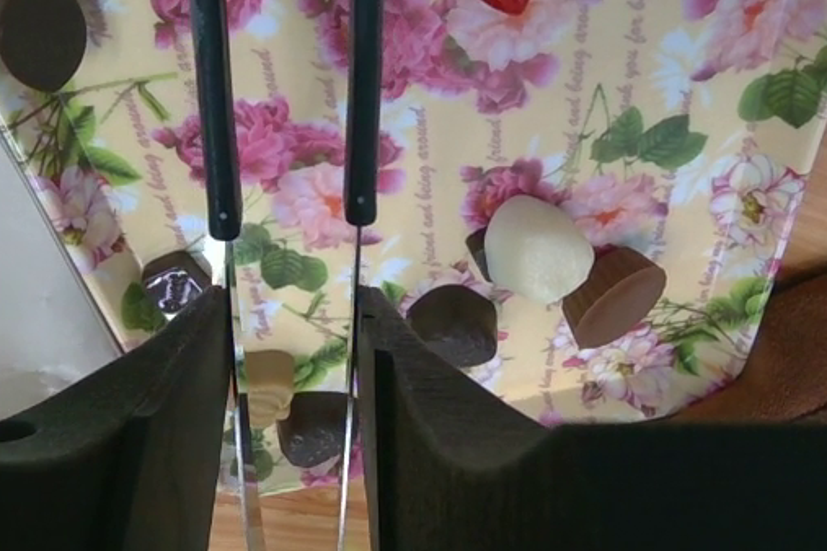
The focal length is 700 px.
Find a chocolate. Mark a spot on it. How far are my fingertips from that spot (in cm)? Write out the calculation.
Where the fingertips would meet: at (293, 303), depth ≈ 14.9 cm
Chocolate: at (451, 317), depth ≈ 23.1 cm
Forward = object depth − fingertip depth = 23.1 − 14.9 = 8.2 cm
Right of the fingertips ≈ 4.9 cm
Down from the fingertips ≈ 1.5 cm
Distance = √(forward² + right² + down²) = √(8.2² + 4.9² + 1.5²) = 9.7 cm
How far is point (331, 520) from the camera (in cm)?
33.6
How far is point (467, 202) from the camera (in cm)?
21.3
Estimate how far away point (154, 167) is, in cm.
19.5
